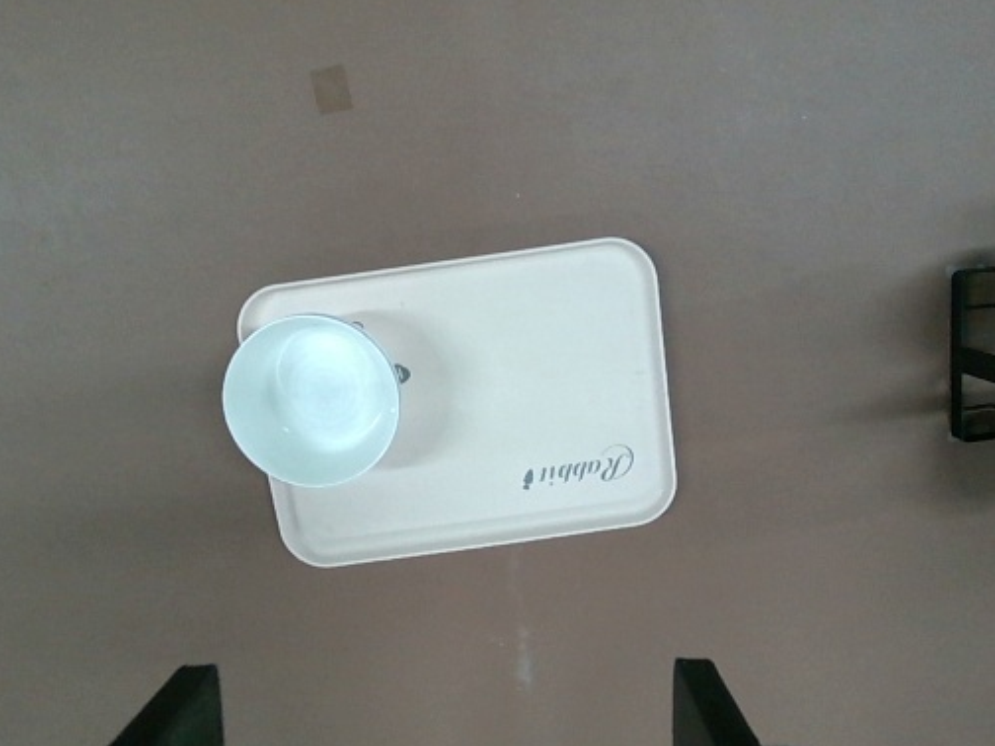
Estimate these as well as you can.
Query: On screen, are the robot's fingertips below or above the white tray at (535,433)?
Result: below
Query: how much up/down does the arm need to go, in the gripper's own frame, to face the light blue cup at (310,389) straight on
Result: up by 2.6cm
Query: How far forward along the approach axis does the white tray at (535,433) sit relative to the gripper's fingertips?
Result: about 41.9cm
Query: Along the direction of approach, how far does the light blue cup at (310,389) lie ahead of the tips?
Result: about 39.5cm
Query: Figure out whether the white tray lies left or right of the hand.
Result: right
